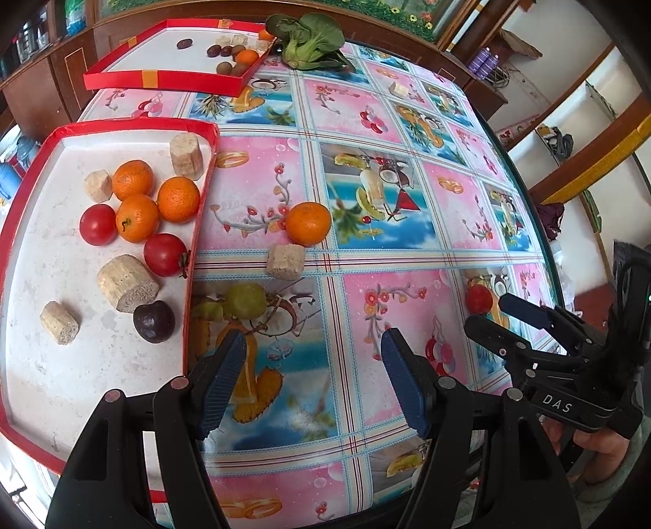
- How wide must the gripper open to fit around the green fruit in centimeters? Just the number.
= 2.8
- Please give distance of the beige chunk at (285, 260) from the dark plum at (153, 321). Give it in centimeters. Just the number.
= 9.7
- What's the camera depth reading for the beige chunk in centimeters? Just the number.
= 17.1
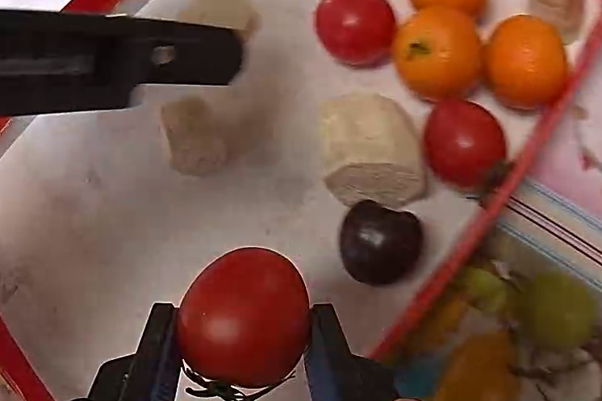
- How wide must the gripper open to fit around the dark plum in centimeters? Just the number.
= 2.8
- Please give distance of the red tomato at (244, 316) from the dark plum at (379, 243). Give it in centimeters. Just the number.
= 6.5
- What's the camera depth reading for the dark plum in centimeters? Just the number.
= 15.1
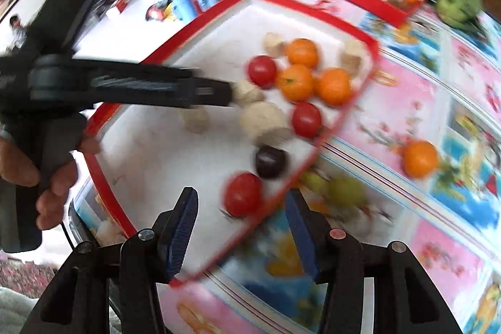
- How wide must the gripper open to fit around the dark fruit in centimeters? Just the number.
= 2.5
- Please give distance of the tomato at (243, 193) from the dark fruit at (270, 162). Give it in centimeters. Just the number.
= 3.1
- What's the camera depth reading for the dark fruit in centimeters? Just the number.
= 15.9
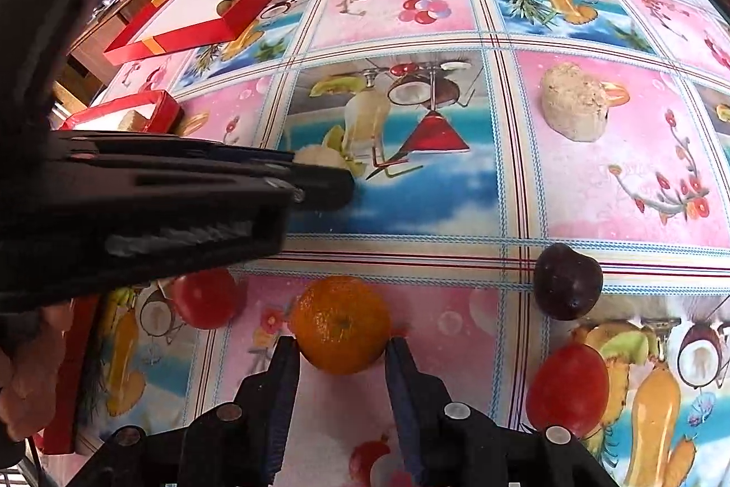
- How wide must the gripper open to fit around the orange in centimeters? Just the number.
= 3.6
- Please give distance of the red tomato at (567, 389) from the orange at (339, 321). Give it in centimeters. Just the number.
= 8.2
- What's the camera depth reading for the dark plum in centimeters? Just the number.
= 10.3
